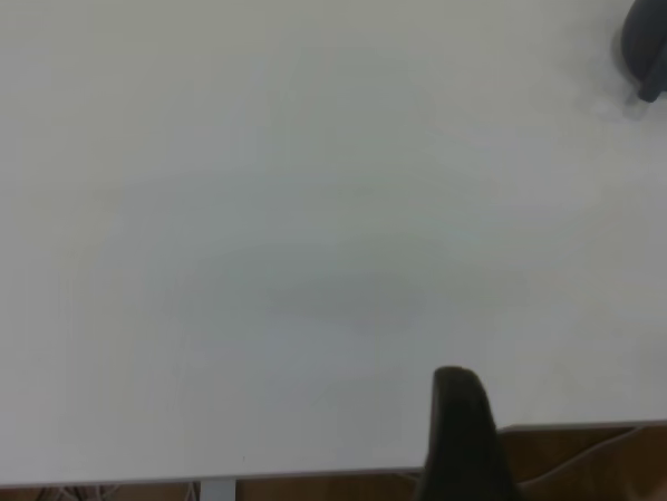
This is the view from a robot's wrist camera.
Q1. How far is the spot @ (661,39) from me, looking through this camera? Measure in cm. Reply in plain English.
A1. The camera is 51.9 centimeters from the spot @ (661,39).

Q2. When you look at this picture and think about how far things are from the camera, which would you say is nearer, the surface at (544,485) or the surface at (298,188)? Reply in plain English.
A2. The surface at (298,188), by the look of it.

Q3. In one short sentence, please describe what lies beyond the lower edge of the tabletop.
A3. A brown floor with some thin cables is visible beyond the edge.

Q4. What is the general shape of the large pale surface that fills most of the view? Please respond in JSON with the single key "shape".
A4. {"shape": "rectangular"}

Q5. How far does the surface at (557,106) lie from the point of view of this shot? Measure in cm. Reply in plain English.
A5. Maybe 56.3 centimeters.

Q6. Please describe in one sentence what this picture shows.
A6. The picture shows a mostly empty white tabletop seen from above, with a dark rounded object partly visible at the upper right and a dark gripper finger at the bottom.

